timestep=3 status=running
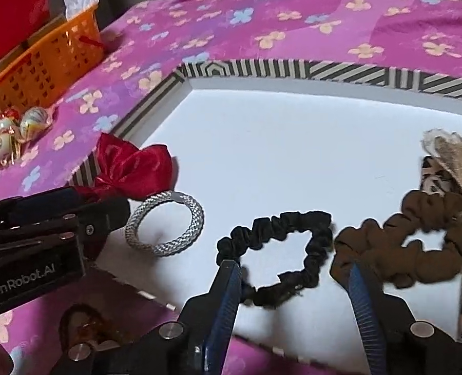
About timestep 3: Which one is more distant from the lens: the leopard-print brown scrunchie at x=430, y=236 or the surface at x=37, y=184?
surface at x=37, y=184
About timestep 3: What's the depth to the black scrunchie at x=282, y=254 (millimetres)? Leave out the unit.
183
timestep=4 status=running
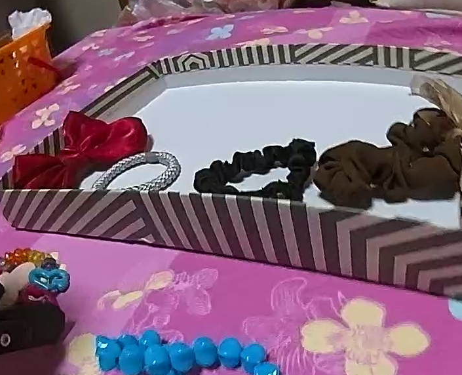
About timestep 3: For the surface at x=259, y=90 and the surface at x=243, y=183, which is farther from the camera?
surface at x=259, y=90
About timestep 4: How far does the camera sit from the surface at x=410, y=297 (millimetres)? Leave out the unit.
144
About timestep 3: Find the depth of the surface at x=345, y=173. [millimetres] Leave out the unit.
209
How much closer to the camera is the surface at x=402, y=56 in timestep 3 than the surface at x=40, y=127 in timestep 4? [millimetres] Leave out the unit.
175
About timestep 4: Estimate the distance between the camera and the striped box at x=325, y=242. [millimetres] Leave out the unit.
151
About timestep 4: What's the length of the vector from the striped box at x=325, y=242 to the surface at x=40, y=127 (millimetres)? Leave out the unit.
441
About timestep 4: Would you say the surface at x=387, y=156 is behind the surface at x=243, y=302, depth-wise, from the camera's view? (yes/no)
yes
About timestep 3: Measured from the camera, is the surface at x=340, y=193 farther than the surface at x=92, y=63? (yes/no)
no
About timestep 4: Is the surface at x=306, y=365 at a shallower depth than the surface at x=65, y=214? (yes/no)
yes
